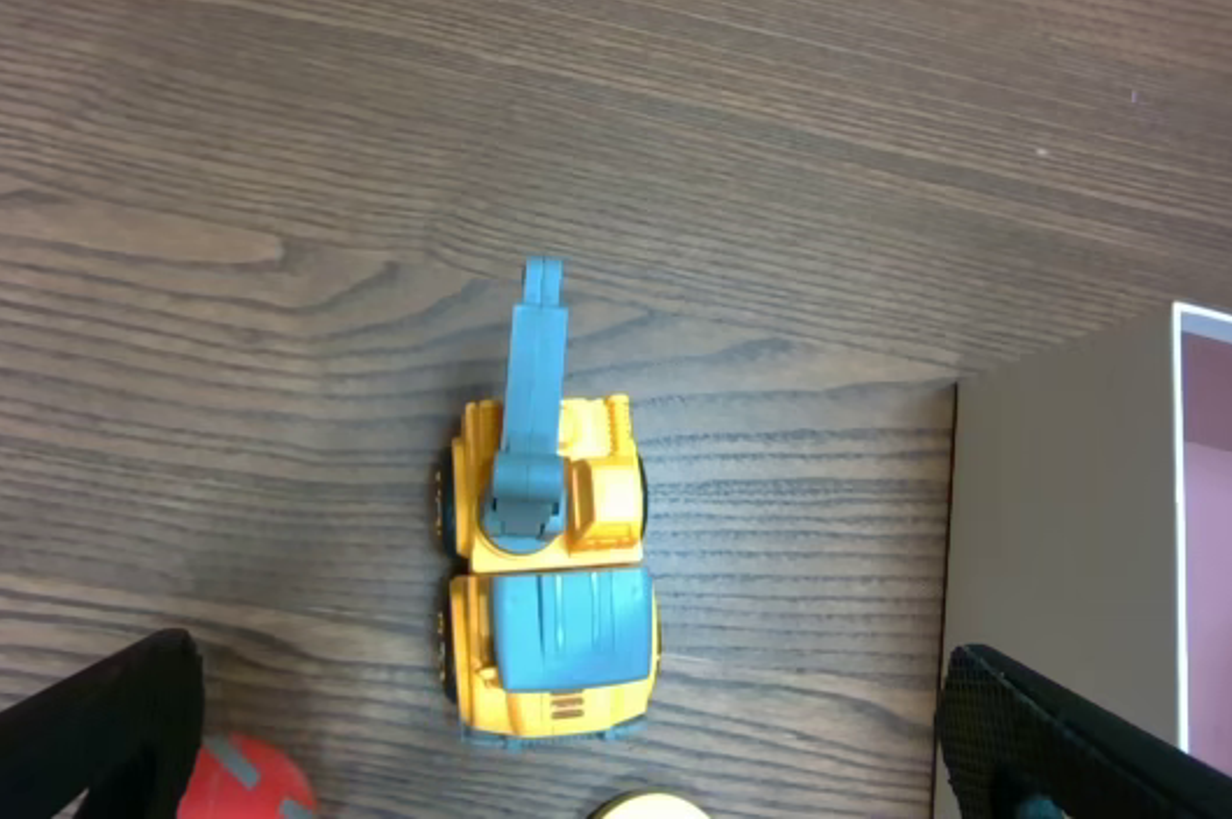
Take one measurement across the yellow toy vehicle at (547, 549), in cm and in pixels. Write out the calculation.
Physical size ≈ 12.6 cm
Endpoints: (544, 259), (550, 736)
Size in pixels = sqrt((550 - 544)^2 + (736 - 259)^2) = 477 px
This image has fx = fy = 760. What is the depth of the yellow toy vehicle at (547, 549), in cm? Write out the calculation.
Depth = focal length * physical size / size in pixels = 760 * 12.6 / 477 = 20.1 cm
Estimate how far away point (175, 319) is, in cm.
25.0
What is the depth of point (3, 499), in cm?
22.9
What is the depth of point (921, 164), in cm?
31.9
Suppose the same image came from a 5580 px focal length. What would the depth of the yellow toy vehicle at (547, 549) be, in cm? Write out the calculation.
Depth = focal length * physical size / size in pixels = 5580 * 12.6 / 477 = 147.4 cm
